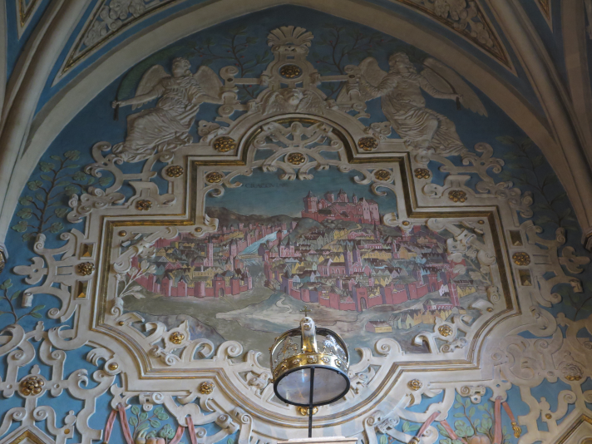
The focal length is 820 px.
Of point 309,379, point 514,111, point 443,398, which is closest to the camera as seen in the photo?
point 309,379

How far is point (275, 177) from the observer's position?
7.57 meters

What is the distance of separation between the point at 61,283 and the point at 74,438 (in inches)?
53.6

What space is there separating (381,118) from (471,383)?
9.57ft

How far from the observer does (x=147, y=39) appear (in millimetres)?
8402

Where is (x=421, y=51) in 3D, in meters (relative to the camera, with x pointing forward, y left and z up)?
(8.64, -1.33, 1.81)

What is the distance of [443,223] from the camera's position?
7240mm

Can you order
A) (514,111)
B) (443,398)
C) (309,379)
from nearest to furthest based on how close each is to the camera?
1. (309,379)
2. (443,398)
3. (514,111)

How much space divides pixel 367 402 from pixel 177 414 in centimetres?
142

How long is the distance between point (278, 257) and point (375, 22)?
124 inches

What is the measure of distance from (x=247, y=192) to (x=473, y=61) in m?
2.76

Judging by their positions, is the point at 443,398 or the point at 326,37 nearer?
the point at 443,398

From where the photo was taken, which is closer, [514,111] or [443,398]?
[443,398]

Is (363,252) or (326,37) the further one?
(326,37)

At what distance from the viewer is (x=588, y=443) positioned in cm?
596

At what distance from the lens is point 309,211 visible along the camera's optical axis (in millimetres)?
7316

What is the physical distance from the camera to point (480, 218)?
7266 mm

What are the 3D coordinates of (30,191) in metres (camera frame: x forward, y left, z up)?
(7.34, 2.38, 0.27)

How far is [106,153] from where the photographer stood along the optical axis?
7676 millimetres

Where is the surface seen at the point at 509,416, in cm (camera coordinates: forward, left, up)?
(607, -158, -145)

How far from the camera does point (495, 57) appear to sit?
26.4 feet

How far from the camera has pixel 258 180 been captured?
24.7ft

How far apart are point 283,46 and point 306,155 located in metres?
1.49
